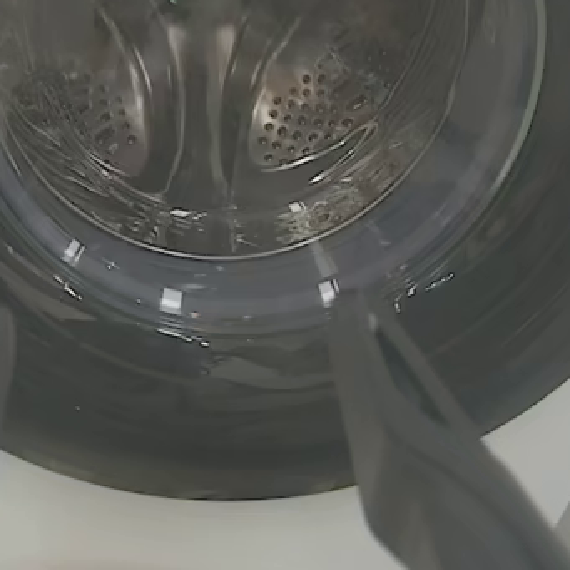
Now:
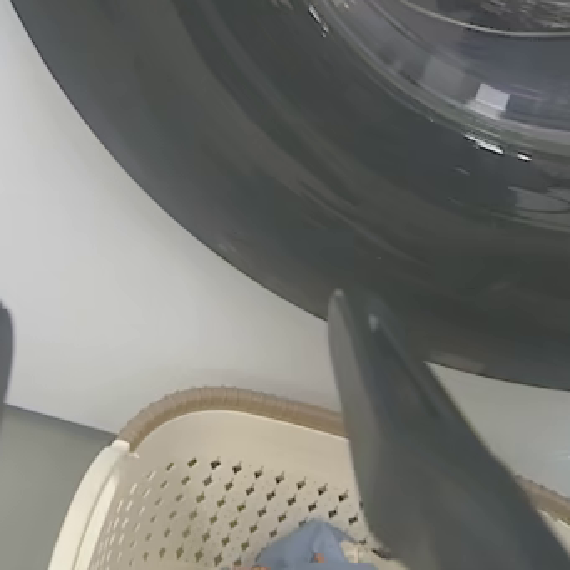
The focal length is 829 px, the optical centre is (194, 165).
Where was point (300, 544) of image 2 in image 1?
out of view
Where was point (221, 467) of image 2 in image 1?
out of view
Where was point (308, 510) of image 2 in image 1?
out of view
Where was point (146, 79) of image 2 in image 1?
out of view
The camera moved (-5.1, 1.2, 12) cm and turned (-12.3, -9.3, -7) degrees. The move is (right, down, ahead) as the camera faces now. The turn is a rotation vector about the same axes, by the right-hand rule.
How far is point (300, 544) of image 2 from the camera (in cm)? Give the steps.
Match in image 1: out of view, so can't triangulate
Depth by eye ≈ 43.8 cm
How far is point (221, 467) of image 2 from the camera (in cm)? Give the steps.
Match in image 1: out of view, so can't triangulate
Depth by eye ≈ 44.0 cm
